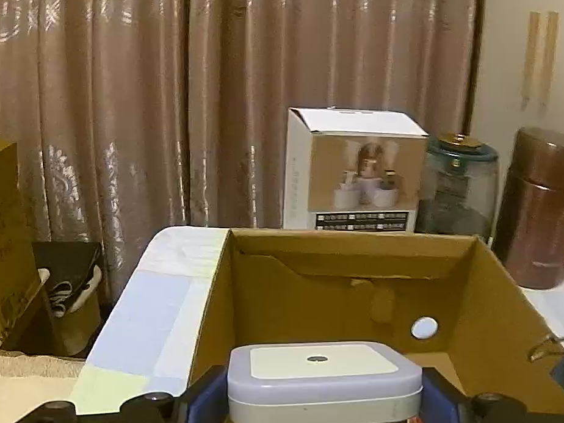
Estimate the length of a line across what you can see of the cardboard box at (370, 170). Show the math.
Real span ≈ 15.7 cm
Opposite edges: (285, 167), (421, 173)
Span in pixels = √((421 - 285)² + (173 - 167)²) = 136 px
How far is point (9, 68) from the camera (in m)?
1.17
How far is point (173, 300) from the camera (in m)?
0.48
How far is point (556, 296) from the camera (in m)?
0.55
